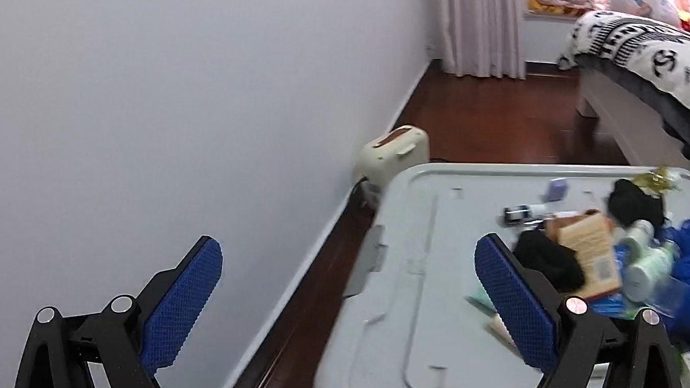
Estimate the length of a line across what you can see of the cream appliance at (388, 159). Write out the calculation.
Real size ≈ 25.6 cm
Opposite edges: (361, 185), (422, 129)
Size in the image = √((422 - 361)² + (185 - 129)²) = 83 px
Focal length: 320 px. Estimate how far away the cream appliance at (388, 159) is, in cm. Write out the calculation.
Distance = focal length × real size / size in the image = 320 × 25.6 / 83 = 98.7 cm
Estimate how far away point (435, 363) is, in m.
0.253
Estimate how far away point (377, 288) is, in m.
0.342
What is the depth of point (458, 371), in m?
0.239
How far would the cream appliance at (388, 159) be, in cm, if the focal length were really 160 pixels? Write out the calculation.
Distance = focal length × real size / size in the image = 160 × 25.6 / 83 = 49.3 cm
